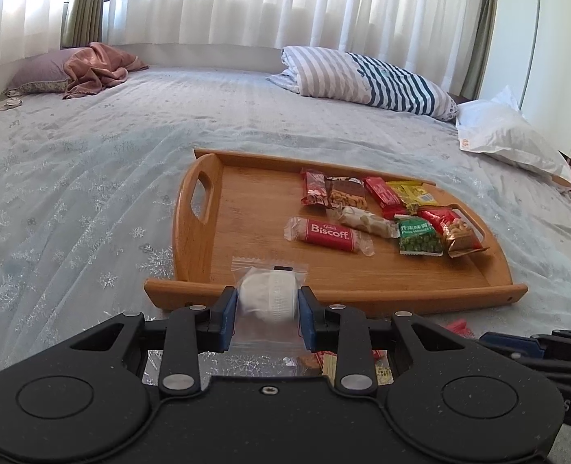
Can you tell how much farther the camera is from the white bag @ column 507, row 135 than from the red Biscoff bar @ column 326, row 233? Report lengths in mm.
Roughly 538 millimetres.

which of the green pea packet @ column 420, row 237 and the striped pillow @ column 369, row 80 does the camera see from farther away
I'd go with the striped pillow.

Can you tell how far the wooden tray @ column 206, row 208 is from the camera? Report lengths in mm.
Roughly 299 millimetres from the viewpoint.

